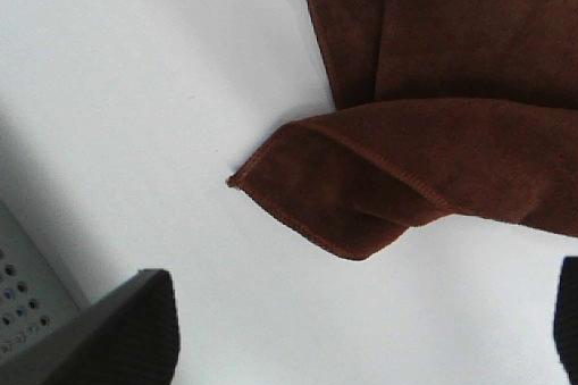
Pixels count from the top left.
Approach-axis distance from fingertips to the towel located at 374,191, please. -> ~15.9 cm
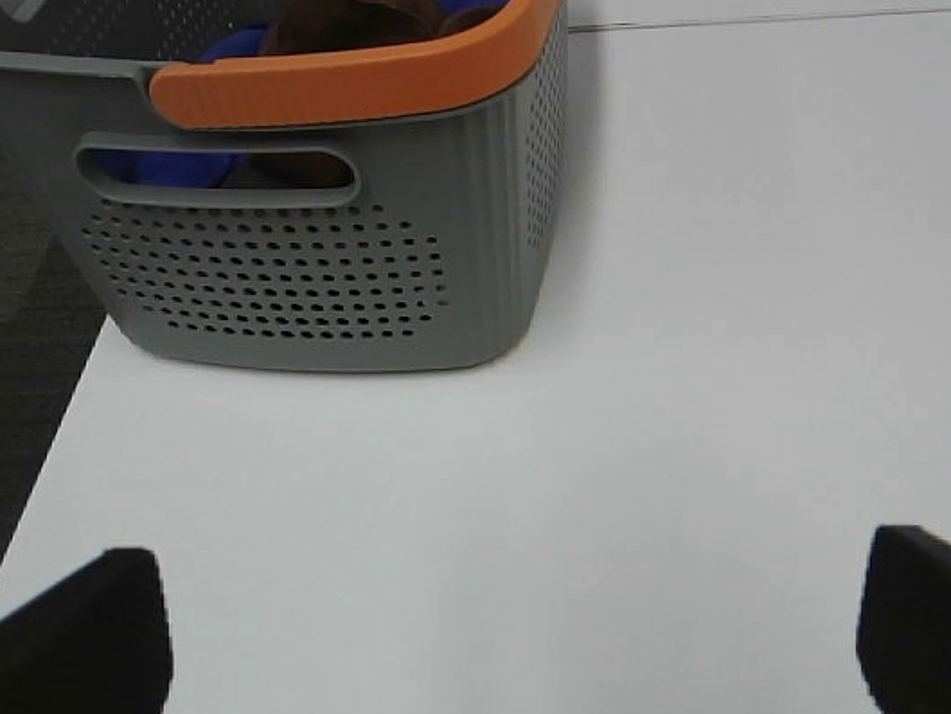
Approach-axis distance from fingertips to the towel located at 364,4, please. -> ~42.7 cm
